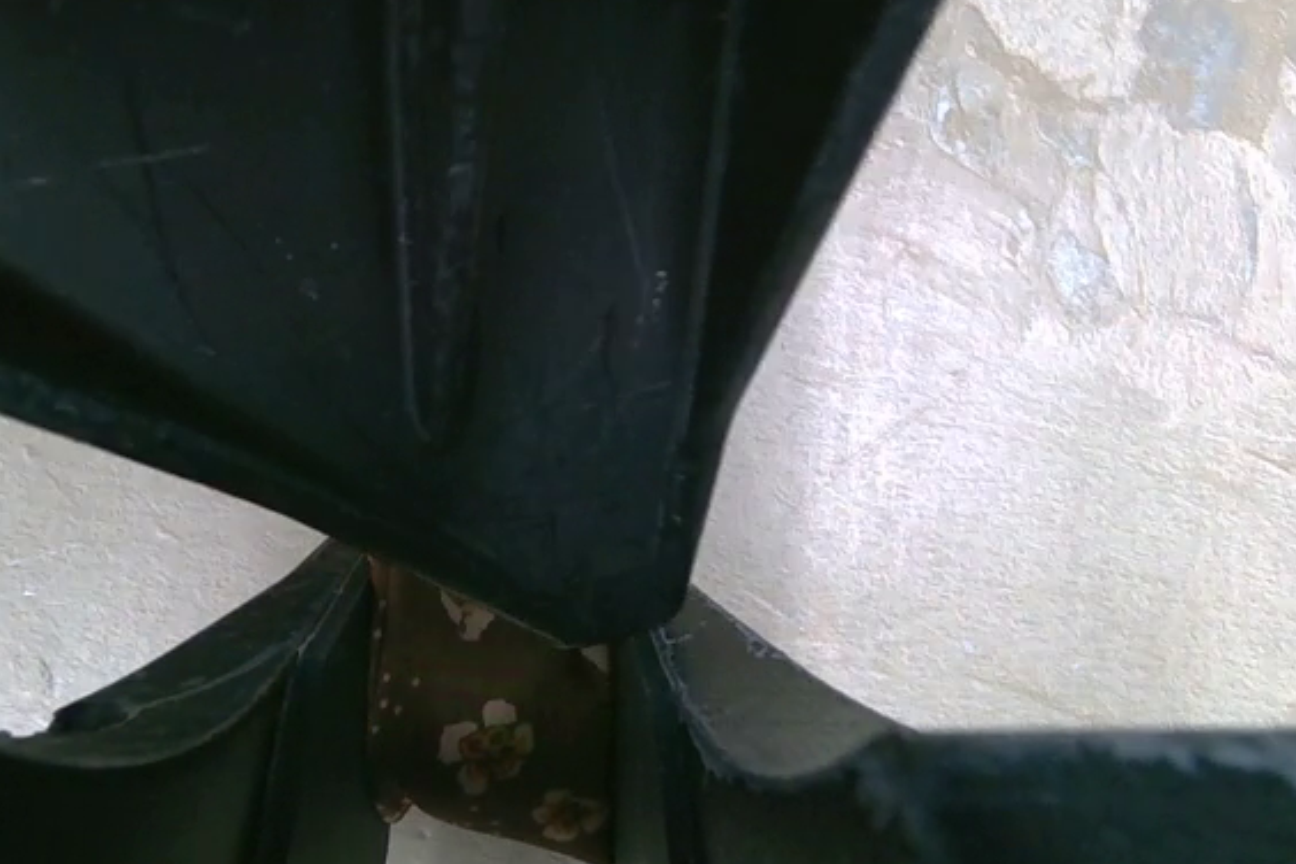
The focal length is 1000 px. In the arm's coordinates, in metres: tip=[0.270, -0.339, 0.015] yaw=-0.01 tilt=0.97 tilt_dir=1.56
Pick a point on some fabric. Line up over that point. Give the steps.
Fabric: at (483, 697)
Spot straight below the gripper: (505, 519)
Gap right in the image ~ -0.001 m
Gap up in the image ~ -0.018 m
Image right, in the arm's axes = (cos(yaw), sin(yaw)) = (cos(-0.01), sin(-0.01)) = (1.000, -0.010)
Image up, in the arm's axes = (-sin(yaw), cos(yaw)) = (0.010, 1.000)
Move = gap right * image right + gap up * image up = -0.001 * (1.000, -0.010) + (-0.018) * (0.010, 1.000) = (-0.001, -0.018) m
Target = tip + move = (0.270, -0.339) + (-0.001, -0.018) = (0.269, -0.357) m
Length of the move = sqrt((-0.001)**2 + (-0.018)**2) = 0.018 m
Lined up before moving (within 0.02 m)? 0.018 < 0.02, so yes
